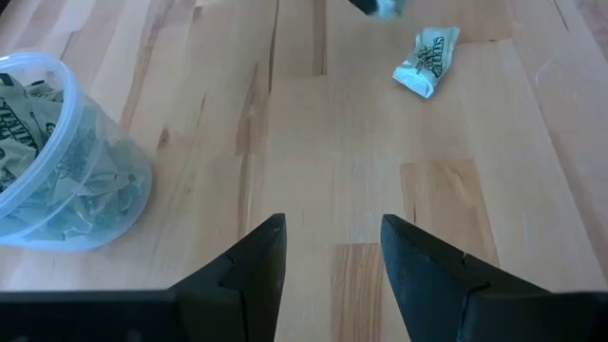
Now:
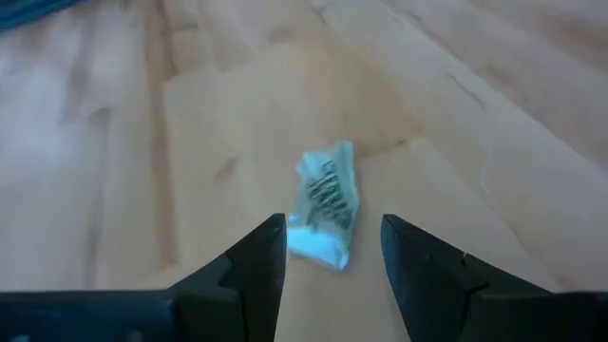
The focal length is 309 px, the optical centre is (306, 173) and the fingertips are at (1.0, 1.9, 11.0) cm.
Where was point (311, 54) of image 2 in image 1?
out of view
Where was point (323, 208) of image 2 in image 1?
[426, 64]
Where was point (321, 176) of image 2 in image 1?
[431, 45]
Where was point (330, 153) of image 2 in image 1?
[442, 31]
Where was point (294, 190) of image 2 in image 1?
[411, 50]
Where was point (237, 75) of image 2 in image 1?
out of view
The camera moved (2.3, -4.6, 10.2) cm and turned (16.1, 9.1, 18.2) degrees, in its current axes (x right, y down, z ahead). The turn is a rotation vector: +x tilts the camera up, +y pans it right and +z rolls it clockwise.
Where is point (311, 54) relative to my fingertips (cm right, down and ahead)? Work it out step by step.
In image 1: out of view, so can't triangulate
Depth by eye ≈ 22.1 cm
Right of the camera = (x - centre x) × depth / focal length = (311 - 306) × 22.1 / 309 = 0.4 cm
Down from the camera = (y - centre y) × depth / focal length = (54 - 173) × 22.1 / 309 = -8.5 cm
From the fingertips = (right, down, depth) - fingertips = (0.4, -8.5, 22.1) - (1.0, 1.9, 11.0) = (-0.6, -10.4, 11.1) cm
Would the fingertips close on that exact spot? no
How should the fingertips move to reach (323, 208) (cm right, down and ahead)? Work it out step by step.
In image 1: (426, 64)
Lens distortion: small
Corrected for the turn = (426, 64) rotated by (-16.1, -9.1, -18.2) degrees = (345, 135)
Shift in y = 135 - 208 = -73 px
Pixels from centre = 135 - 173 = -38 px
Depth = (focal length × move down - pixels from centre × move ahead) / shift = (309 × (-4.6) - (-38) × 10.2) / (-73) = (-1421.4 - (-387.6)) / (-73) = -1033.8 / (-73) = 14.2 cm
Right of the camera = (x - centre x) × depth / focal length = (323 - 306) × 14.2 / 309 = 0.8 cm
Down from the camera = (y - centre y) × depth / focal length = (208 - 173) × 14.2 / 309 = 1.6 cm
From the fingertips = (right, down, depth) - fingertips = (0.8, 1.6, 14.2) - (1.0, 1.9, 11.0) = (-0.2, -0.3, 3.2) cm
Would the fingertips close on that exact spot? no
